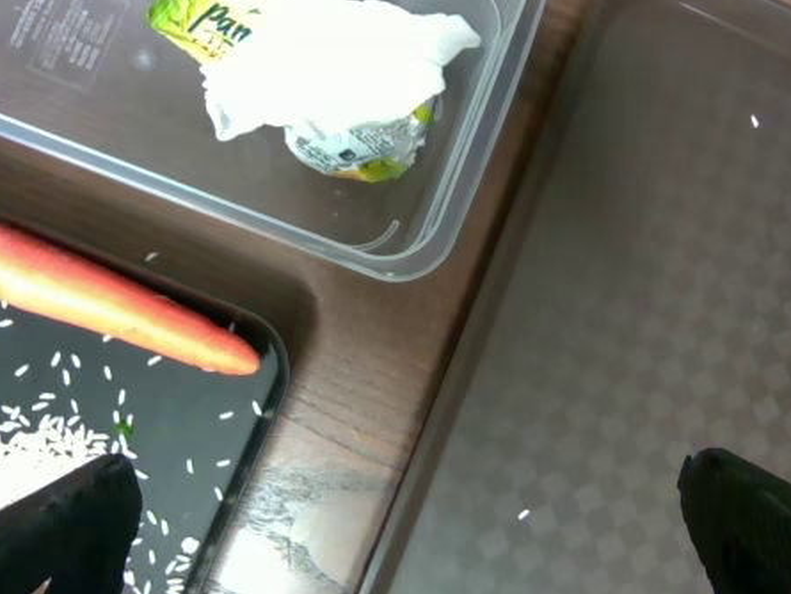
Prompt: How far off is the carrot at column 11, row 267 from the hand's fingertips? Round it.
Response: 8 inches

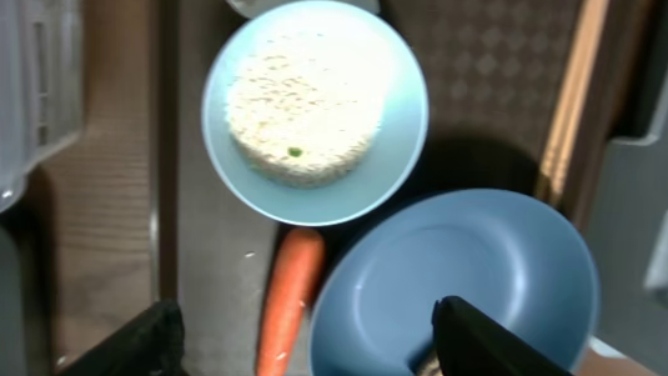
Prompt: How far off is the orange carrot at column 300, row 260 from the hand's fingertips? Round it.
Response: 6 inches

